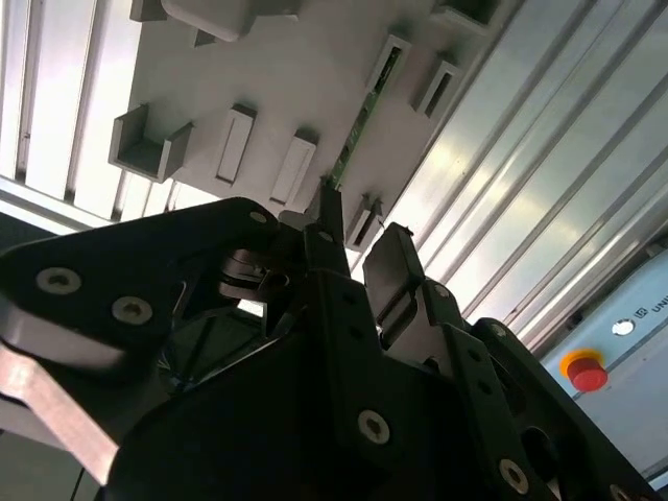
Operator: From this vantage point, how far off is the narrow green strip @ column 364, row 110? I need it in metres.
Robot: 0.286 metres
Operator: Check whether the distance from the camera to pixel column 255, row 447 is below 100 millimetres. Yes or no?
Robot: Yes
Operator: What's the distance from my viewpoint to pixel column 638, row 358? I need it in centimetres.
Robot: 36.0 centimetres
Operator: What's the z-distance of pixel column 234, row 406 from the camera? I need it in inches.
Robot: 2.6 inches
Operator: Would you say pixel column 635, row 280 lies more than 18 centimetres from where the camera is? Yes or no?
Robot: Yes
